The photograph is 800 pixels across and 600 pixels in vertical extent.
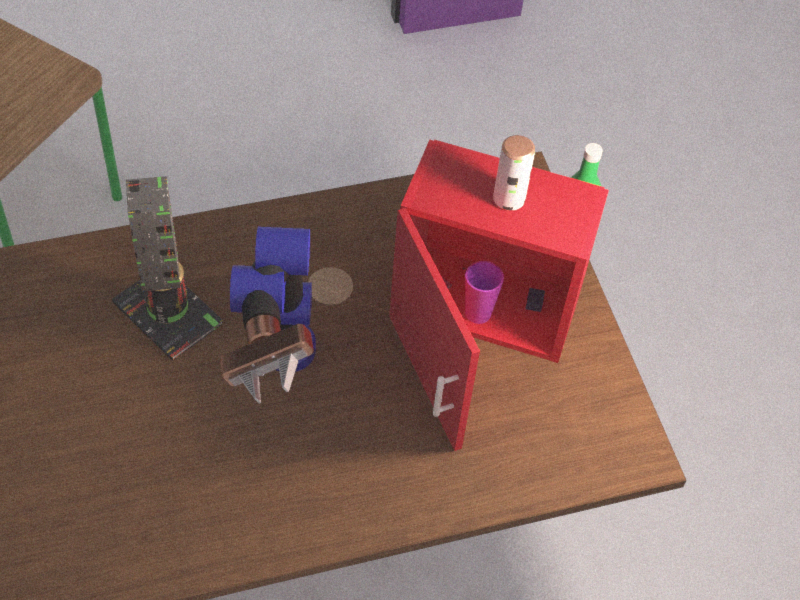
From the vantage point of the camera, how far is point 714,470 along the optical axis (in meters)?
3.21

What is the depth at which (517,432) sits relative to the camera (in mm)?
2313

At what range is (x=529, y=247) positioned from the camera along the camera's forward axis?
2167 millimetres

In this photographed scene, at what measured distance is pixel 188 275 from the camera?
8.103ft

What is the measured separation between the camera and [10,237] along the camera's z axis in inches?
126.55

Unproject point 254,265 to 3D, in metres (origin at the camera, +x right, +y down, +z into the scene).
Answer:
(-0.226, -0.053, 2.056)

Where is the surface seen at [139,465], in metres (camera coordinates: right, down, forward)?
(-0.440, 0.279, 2.239)

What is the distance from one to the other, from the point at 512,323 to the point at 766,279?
1.38 meters

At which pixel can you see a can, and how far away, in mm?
(513, 172), 2111 mm

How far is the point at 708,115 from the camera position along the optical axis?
12.778ft

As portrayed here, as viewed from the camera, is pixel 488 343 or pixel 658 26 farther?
pixel 658 26

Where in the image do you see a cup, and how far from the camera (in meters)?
(482,290), 2.323 meters

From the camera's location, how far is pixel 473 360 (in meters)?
2.05

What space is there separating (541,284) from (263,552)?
730mm

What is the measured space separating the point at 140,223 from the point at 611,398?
0.88 meters

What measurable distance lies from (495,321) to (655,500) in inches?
37.73

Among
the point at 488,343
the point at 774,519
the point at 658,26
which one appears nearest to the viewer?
the point at 488,343

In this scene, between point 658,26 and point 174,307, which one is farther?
point 658,26

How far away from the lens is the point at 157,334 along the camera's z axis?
237.9 cm
